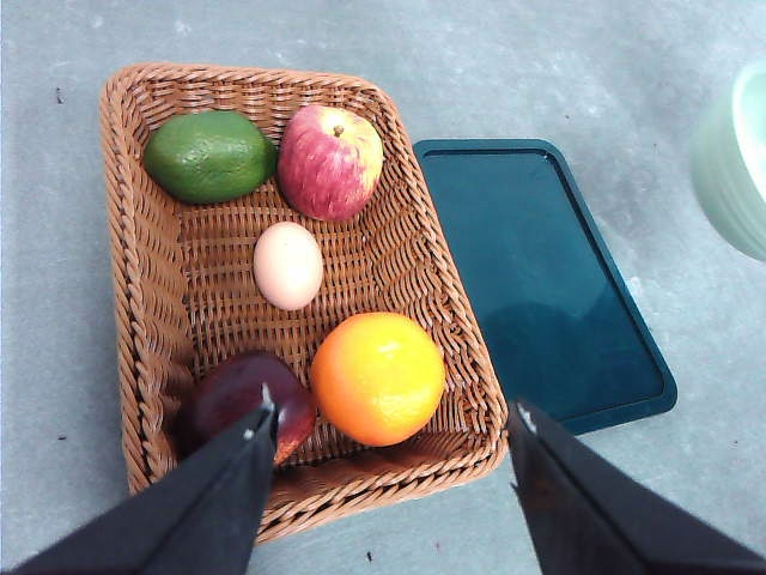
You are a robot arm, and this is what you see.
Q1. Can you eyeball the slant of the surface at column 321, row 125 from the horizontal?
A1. 5°

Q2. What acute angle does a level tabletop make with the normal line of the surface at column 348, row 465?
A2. 23°

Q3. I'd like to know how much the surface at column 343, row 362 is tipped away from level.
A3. 33°

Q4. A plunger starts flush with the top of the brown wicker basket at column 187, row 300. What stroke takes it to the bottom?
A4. 5 cm

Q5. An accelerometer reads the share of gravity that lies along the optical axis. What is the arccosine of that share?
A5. 33°

